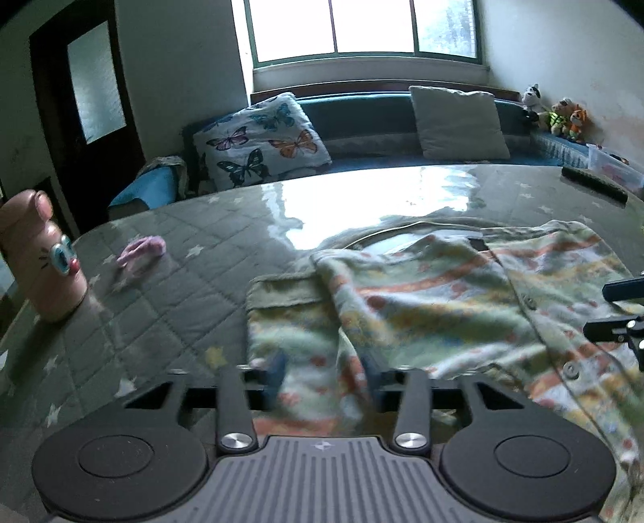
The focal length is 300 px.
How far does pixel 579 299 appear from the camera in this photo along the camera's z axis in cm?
20.1

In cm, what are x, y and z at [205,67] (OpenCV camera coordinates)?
(-74.5, -134.8, 139.2)

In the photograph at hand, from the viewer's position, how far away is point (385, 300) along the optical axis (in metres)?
0.224

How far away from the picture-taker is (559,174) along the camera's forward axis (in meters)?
0.455

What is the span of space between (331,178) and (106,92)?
2.517 metres

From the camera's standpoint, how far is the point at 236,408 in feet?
0.242

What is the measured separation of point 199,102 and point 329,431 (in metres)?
2.011

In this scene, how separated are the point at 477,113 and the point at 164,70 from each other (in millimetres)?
2003

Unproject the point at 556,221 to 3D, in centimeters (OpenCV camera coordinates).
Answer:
(29.9, -8.0, 29.6)

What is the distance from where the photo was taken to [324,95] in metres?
1.846

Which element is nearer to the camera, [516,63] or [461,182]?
[461,182]

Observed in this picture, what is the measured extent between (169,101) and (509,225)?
2024 millimetres

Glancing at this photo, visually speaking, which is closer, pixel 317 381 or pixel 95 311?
pixel 317 381

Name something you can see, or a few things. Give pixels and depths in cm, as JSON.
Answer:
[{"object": "grey quilted star-print table cover", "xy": [169, 282], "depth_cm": 28.5}, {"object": "butterfly-print cushion", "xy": [262, 141], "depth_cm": 138.9}]

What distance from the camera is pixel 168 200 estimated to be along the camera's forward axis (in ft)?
4.212

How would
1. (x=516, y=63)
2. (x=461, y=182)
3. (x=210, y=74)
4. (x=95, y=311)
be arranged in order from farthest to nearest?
(x=516, y=63) > (x=210, y=74) > (x=461, y=182) > (x=95, y=311)

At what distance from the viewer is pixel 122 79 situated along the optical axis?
4.243 feet

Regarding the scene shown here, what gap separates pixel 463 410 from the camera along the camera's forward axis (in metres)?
0.079
